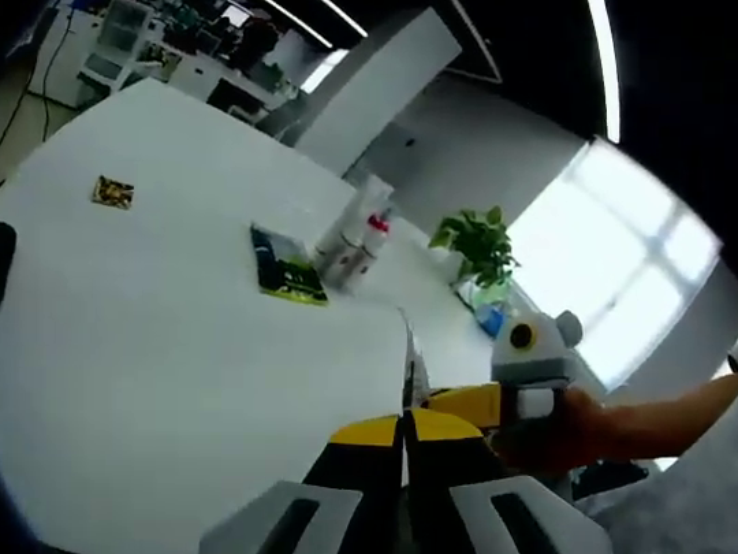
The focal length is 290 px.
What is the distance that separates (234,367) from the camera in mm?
243

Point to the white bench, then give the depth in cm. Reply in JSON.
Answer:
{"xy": [164, 363], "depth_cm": 19.0}

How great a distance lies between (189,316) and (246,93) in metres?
2.56

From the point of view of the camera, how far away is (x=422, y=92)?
3391 millimetres

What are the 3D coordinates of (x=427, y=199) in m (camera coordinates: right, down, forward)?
(0.614, -0.841, 3.000)

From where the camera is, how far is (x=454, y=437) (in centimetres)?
7.8

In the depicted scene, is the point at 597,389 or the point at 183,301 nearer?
the point at 183,301

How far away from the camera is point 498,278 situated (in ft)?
3.64

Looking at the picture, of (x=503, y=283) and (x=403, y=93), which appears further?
(x=403, y=93)

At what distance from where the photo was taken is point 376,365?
1.308 ft

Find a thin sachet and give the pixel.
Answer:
(407, 370)

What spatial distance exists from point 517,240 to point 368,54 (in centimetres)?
237.7

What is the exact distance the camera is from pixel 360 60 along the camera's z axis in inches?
93.41

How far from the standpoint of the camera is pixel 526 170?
236.7 centimetres

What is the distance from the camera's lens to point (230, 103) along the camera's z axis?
203.4 cm

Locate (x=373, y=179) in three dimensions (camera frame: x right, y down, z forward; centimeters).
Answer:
(0.5, -15.0, 43.3)

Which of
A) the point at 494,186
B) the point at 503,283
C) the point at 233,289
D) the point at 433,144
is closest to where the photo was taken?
the point at 233,289

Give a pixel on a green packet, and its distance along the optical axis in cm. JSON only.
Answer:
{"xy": [286, 277], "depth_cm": 40.8}

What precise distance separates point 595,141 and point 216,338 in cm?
307.3

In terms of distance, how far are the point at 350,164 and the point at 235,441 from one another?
129.54 inches
